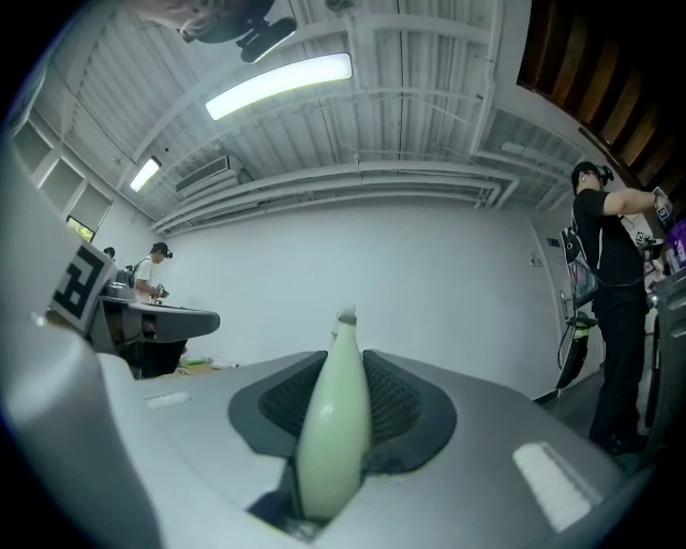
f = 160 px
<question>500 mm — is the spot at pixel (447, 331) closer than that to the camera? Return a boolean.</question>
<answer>false</answer>
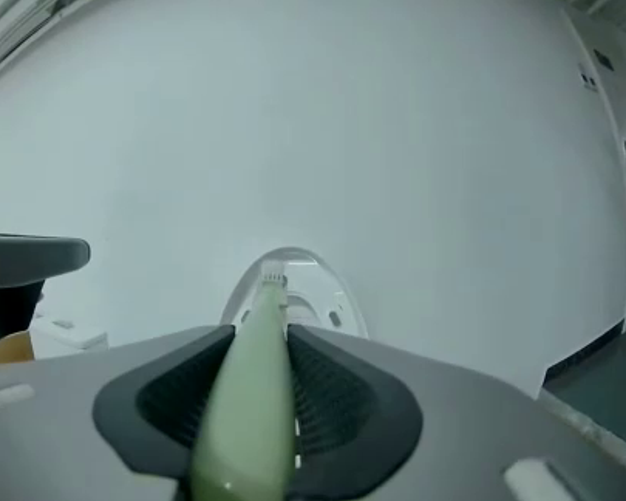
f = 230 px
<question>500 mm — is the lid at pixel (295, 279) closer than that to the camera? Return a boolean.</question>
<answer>false</answer>
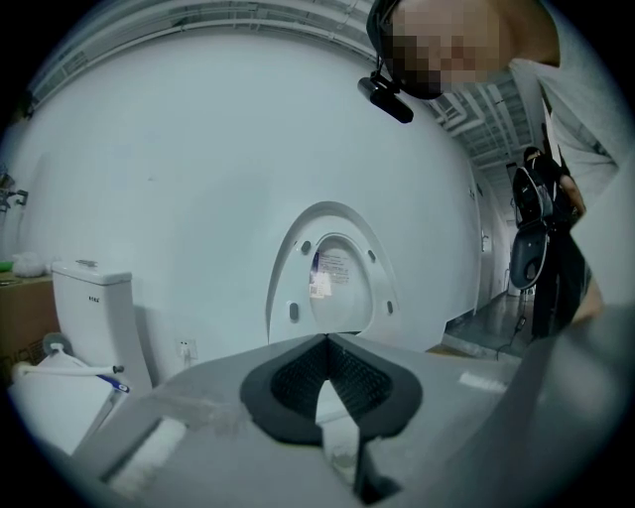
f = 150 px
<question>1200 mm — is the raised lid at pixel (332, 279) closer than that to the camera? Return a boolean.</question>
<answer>true</answer>
